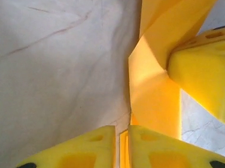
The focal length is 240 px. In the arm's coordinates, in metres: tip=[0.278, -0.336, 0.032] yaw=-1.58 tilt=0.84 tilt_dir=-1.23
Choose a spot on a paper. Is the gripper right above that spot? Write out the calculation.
Paper: at (183, 1)
Spot straight below the gripper: (98, 126)
Offset right in the image ≈ 0.055 m
Offset up in the image ≈ 0.054 m
Image right, in the arm's axes = (cos(yaw), sin(yaw)) = (cos(-1.58), sin(-1.58)) = (-0.009, -1.000)
Image up, in the arm's axes = (-sin(yaw), cos(yaw)) = (1.000, -0.009)
Move = offset right × image right + offset up × image up = 0.055 × (-0.009, -1.000) + 0.054 × (1.000, -0.009) = (0.054, -0.055) m
Target = tip + move = (0.278, -0.336) + (0.054, -0.055) = (0.332, -0.391) m
Distance to move = √(0.054² + (-0.055)²) = 0.077 m
Lined up (within 0.02 m)? 0.077 ≥ 0.02, so no
